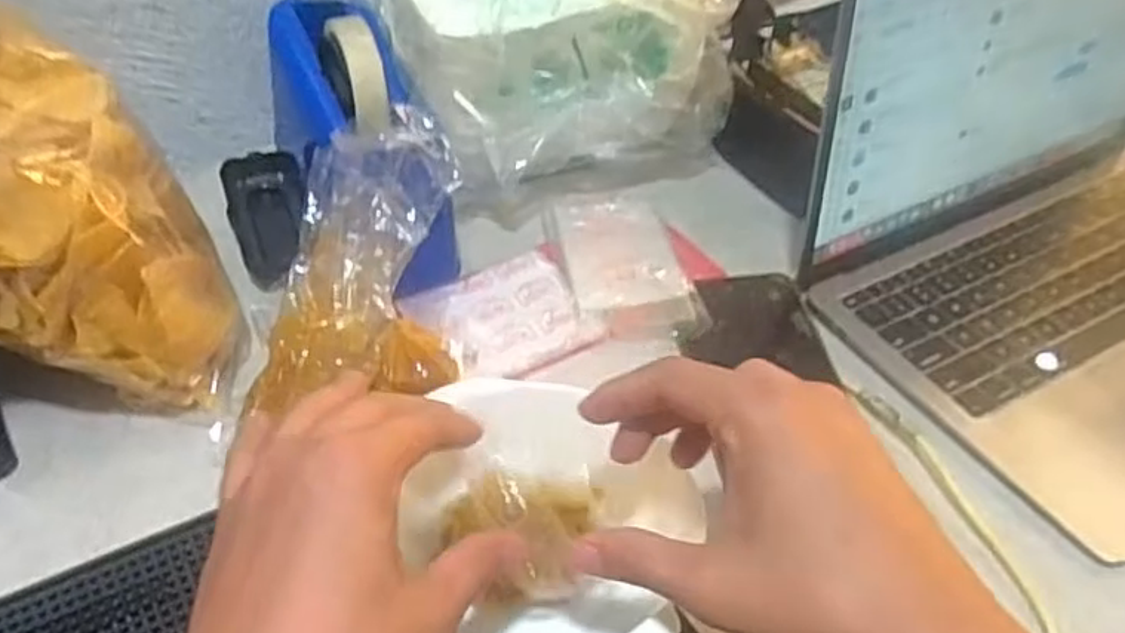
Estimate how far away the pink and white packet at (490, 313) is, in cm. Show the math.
Opposite edges: (400, 303), (604, 334)
Physical size ≈ 12.4 cm
Apparent size = √((604 − 400)² + (334 − 303)²) = 206 px
Focal length ≈ 890 px
Depth = focal length × physical size ÷ apparent size = 890 × 12.4 ÷ 206 = 53.6 cm
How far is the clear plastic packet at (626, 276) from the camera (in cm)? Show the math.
Opposite edges: (587, 195), (652, 337)
Physical size ≈ 9.8 cm
Apparent size = √((652 − 587)² + (337 − 195)²) = 156 px
Depth = focal length × physical size ÷ apparent size = 890 × 9.8 ÷ 156 = 55.9 cm
